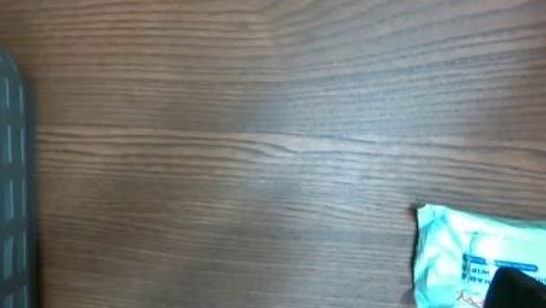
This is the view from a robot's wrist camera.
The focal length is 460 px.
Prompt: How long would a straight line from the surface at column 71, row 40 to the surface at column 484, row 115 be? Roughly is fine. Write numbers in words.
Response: Thirteen inches

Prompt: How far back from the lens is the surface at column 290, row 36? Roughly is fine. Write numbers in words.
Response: Fourteen inches

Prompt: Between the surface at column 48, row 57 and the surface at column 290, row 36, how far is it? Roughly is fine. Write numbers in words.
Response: Eight inches

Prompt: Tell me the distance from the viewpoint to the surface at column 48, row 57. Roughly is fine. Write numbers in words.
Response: Fourteen inches

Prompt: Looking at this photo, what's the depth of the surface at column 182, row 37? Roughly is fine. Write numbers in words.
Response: Fourteen inches

